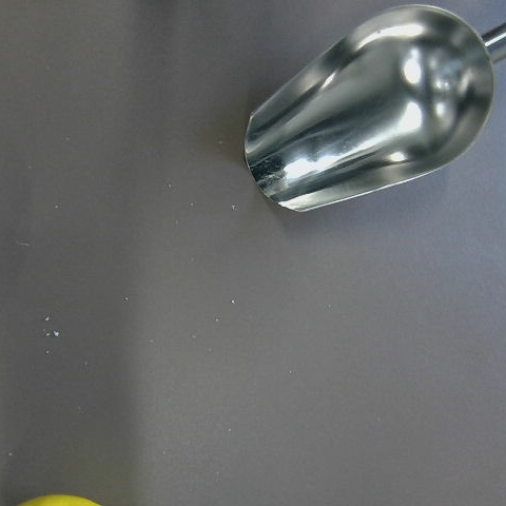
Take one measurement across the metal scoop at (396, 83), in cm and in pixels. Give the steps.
True size ≈ 9.6 cm
Opposite edges: (356, 28), (453, 159)
Size in pixels = √((453 - 356)² + (159 - 28)²) = 163 px
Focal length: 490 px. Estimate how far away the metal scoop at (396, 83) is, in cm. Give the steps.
Distance from the camera = focal length × true size / size in pixels = 490 × 9.6 / 163 = 28.9 cm
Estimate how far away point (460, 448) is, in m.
0.335
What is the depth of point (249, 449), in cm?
32.8
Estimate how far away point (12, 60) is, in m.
0.310
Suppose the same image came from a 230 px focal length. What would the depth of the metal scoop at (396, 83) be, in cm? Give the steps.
Distance from the camera = focal length × true size / size in pixels = 230 × 9.6 / 163 = 13.5 cm
